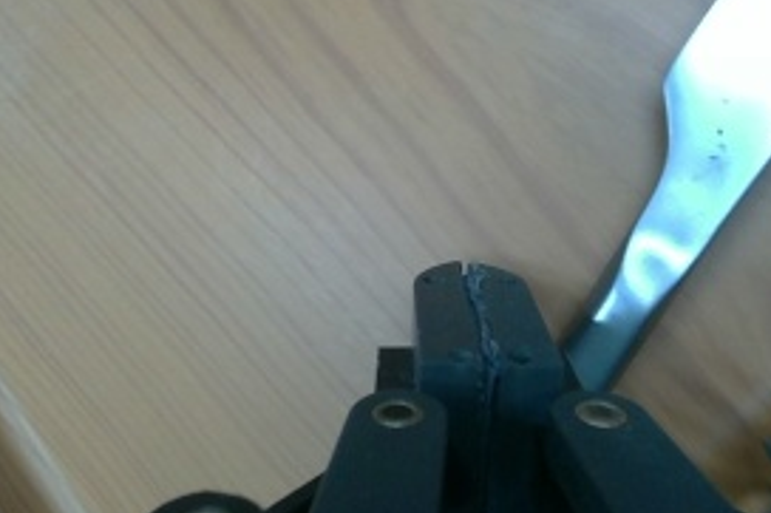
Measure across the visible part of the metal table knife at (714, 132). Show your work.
Physical span ≈ 1.9 cm
Endpoints: (667, 98), (761, 166)
Span in pixels = √((761 − 667)² + (166 − 98)²) = 116 px
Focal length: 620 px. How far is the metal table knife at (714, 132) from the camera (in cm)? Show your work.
Distance from the camera = focal length × physical span ÷ span in pixels = 620 × 1.9 ÷ 116 = 10.2 cm
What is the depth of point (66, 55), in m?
0.151
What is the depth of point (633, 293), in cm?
10.2
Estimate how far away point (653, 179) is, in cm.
10.4
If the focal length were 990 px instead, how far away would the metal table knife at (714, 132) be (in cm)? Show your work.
Distance from the camera = focal length × physical span ÷ span in pixels = 990 × 1.9 ÷ 116 = 16.2 cm
